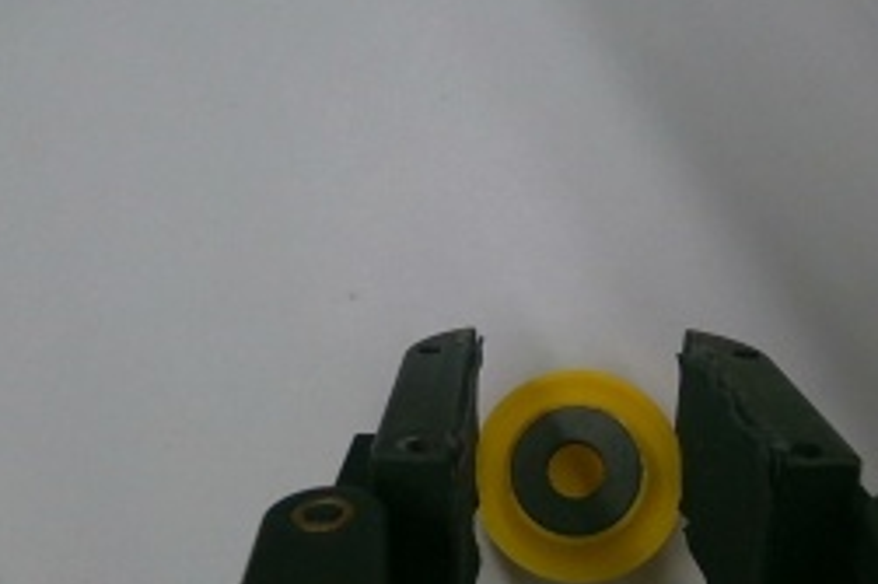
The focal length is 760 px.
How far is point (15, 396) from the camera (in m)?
0.132
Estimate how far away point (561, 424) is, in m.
0.088
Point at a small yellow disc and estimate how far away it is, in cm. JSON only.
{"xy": [592, 557], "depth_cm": 8.6}
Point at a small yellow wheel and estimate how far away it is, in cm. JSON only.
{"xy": [578, 445], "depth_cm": 8.8}
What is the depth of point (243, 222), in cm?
14.2
